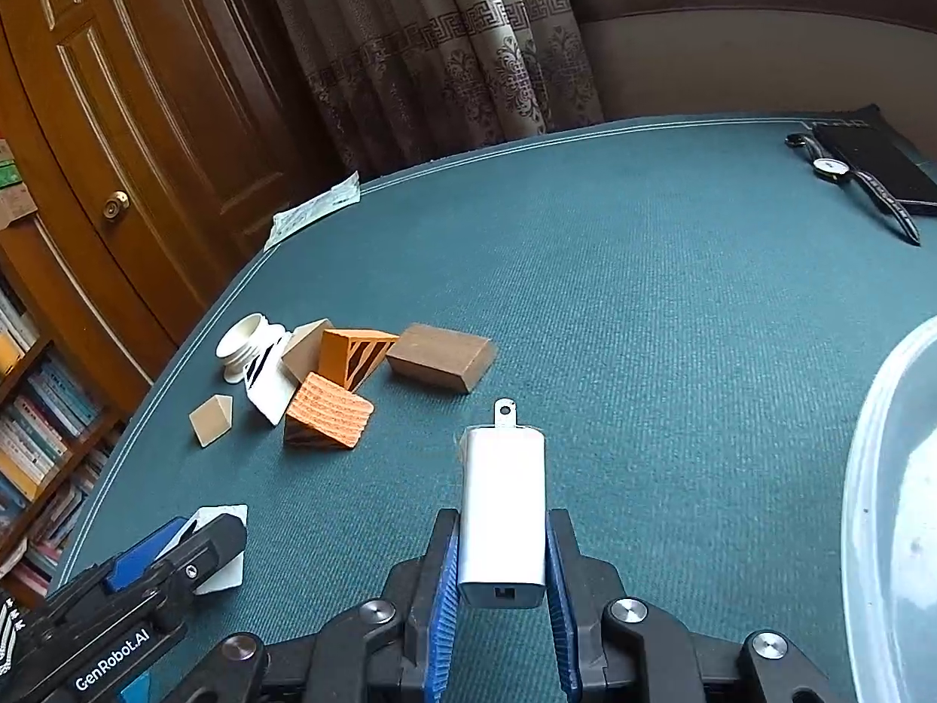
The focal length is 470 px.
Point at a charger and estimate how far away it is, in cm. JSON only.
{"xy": [505, 513], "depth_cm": 10.8}
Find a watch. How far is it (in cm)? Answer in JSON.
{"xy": [830, 169], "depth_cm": 25.8}
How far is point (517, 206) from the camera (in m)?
0.357
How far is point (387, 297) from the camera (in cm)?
32.3
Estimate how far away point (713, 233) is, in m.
0.257
